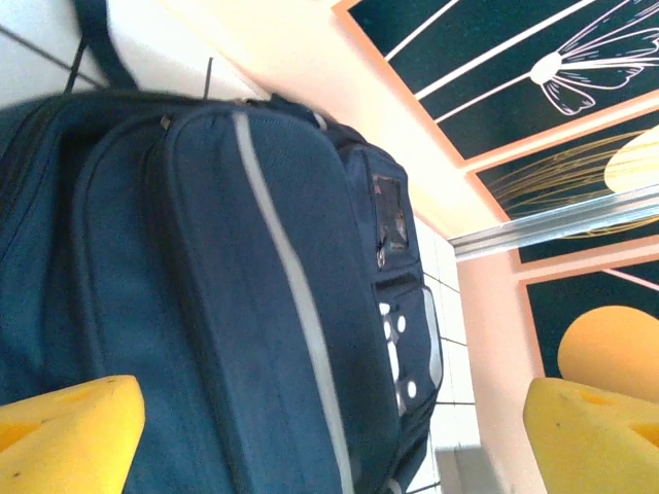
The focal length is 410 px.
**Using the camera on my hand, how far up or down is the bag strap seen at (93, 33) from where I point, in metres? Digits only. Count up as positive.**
0.082

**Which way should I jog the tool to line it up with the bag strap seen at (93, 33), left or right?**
left

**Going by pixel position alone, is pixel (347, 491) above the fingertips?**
no

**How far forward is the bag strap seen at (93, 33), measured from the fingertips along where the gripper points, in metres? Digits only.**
0.255

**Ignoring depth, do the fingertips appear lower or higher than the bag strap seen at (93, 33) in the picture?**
lower

